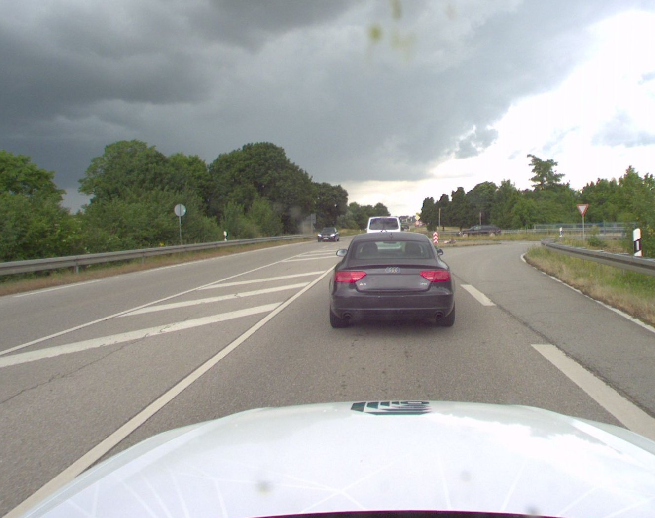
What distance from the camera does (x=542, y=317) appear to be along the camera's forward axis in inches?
285

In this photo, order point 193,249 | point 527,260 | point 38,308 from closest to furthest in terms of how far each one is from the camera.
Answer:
point 38,308 < point 527,260 < point 193,249

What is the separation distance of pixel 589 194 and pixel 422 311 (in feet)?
260

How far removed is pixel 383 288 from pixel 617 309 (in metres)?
4.43

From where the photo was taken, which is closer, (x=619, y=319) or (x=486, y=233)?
(x=619, y=319)

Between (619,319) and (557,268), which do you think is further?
(557,268)

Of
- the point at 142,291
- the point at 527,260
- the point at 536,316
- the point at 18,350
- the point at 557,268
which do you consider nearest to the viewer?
the point at 18,350

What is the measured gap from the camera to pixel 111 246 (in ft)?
66.2

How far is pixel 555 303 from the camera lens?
8.39 metres

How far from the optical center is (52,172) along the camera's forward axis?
47.5 meters

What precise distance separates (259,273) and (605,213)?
203ft

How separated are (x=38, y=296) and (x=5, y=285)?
199cm

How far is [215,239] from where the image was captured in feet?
108

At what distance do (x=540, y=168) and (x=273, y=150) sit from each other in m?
33.6

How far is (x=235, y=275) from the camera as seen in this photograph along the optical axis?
15.5 metres

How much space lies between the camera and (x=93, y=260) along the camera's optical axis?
16739 millimetres

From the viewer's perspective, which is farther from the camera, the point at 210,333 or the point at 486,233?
the point at 486,233

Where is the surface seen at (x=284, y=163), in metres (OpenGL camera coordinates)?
(-5.08, 12.12, -61.10)

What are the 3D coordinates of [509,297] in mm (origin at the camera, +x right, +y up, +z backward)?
(3738, -756, -9442)

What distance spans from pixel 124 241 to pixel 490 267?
49.7 feet

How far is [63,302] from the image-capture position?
1087 cm

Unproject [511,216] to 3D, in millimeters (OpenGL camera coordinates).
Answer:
(24202, 5411, -59727)

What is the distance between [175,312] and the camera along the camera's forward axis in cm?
906
